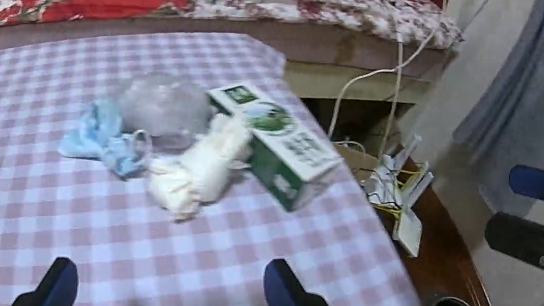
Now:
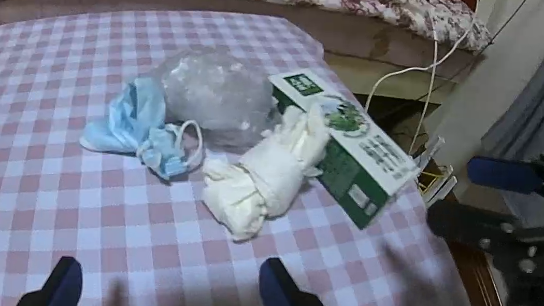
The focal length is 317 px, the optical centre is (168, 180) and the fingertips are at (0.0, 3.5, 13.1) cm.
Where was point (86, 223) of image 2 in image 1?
[62, 211]
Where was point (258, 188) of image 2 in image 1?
[191, 179]
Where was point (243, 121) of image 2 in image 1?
[183, 128]
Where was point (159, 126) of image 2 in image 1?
[116, 135]
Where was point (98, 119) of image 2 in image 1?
[73, 131]
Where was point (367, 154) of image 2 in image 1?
[287, 148]
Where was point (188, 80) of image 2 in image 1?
[138, 98]
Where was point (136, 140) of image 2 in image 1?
[99, 147]
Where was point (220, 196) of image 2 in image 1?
[160, 187]
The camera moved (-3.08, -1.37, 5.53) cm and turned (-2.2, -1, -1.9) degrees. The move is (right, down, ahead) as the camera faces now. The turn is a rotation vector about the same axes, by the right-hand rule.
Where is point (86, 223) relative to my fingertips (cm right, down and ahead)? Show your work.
Match in image 1: (62, 211)
Lens distortion: small
Without the rotation = (62, 211) rotated by (2.2, 1, 1.9) degrees = (68, 195)
Shift in y = 195 - 223 = -28 px
Pixels from centre = 195 - 180 = 15 px
Depth = (focal length * move down - pixels from centre * move ahead) / shift = (317 * (-1.37) - 15 * 5.53) / (-28) = (-434.29 - 82.95) / (-28) = -517.24 / (-28) = 18.5 cm
Right of the camera = (x - centre x) * depth / focal length = (86 - 168) * 18.5 / 317 = -4.8 cm
Down from the camera = (y - centre y) * depth / focal length = (223 - 180) * 18.5 / 317 = 2.5 cm
Offset = (right, down, depth) - fingertips = (-4.8, 2.5, 18.5) - (0.0, 3.5, 13.1) = (-4.8, -1.0, 5.4) cm
Between the fingers? no
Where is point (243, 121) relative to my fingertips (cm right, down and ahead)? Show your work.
Match in image 1: (183, 128)
Lens distortion: small
Without the rotation = (183, 128) rotated by (2.2, 1, 1.9) degrees = (191, 116)
Shift in x = 191 - 243 = -52 px
Pixels from centre = 191 - 168 = 23 px
Depth = (focal length * move right - pixels from centre * move ahead) / shift = (317 * (-3.08) - 23 * 5.53) / (-52) = (-976.36 - 127.19) / (-52) = -1103.55 / (-52) = 21.2 cm
Right of the camera ~ 5.2 cm
Down from the camera ~ -4.1 cm
Offset = (right, down, depth) - fingertips = (5.2, -4.1, 21.2) - (0.0, 3.5, 13.1) = (5.2, -7.6, 8.1) cm
Between the fingers? no
